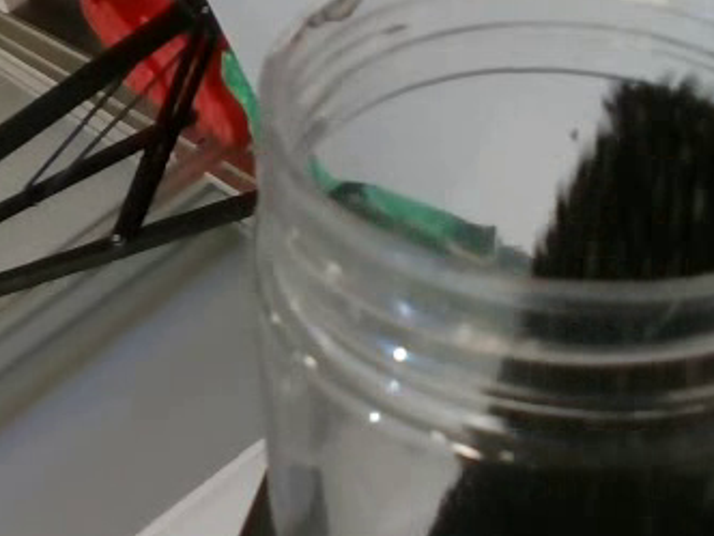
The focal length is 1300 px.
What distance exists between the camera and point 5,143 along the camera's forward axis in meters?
0.89

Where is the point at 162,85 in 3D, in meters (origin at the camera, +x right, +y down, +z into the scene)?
(-0.178, -0.168, 1.183)

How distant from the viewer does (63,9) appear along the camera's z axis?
65.48 inches

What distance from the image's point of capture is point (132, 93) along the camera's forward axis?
4.160 ft

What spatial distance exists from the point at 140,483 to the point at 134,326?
0.673 ft

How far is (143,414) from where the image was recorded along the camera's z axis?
102.3cm

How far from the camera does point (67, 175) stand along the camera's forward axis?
105.8 centimetres

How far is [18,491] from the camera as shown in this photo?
100.3 cm

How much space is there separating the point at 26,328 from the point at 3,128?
256 millimetres

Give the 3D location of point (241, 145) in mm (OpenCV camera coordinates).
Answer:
(-100, -107, 1125)

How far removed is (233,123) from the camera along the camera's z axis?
1.10 m

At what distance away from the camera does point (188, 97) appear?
910mm
